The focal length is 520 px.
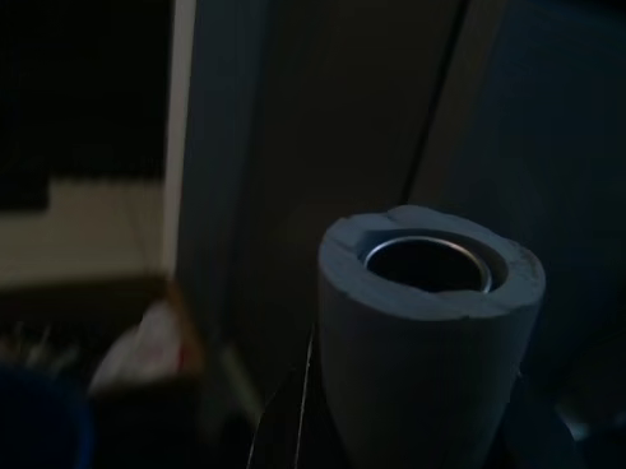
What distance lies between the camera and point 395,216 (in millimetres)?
76

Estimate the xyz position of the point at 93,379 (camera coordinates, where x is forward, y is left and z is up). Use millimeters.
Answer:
(936, 380, -251)

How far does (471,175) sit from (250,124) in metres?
0.531

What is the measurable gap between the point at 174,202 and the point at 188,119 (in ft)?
0.581

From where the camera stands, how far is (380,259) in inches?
2.83

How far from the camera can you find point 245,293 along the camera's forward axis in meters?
1.023

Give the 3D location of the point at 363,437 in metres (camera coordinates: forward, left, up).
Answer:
(0.063, -0.006, -0.025)

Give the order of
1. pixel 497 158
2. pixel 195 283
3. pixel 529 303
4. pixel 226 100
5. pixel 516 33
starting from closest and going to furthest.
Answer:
pixel 529 303
pixel 516 33
pixel 497 158
pixel 226 100
pixel 195 283

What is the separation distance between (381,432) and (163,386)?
2.764 ft

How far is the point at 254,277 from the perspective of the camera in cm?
97.2

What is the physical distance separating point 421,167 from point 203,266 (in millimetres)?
655

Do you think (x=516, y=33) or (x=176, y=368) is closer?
(x=516, y=33)

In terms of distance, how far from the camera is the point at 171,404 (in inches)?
34.21

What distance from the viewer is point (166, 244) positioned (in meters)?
1.078

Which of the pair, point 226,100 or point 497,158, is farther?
point 226,100

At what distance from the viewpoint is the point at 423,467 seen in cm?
6.2

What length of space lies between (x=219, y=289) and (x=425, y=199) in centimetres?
69.0

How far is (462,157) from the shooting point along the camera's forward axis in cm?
48.1

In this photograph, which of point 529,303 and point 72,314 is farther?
point 72,314

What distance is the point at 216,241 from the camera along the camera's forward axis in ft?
3.435

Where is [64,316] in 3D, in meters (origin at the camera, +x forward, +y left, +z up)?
(1.006, 0.464, -0.153)

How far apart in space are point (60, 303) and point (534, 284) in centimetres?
105.6

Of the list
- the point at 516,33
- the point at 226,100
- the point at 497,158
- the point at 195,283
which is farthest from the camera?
the point at 195,283
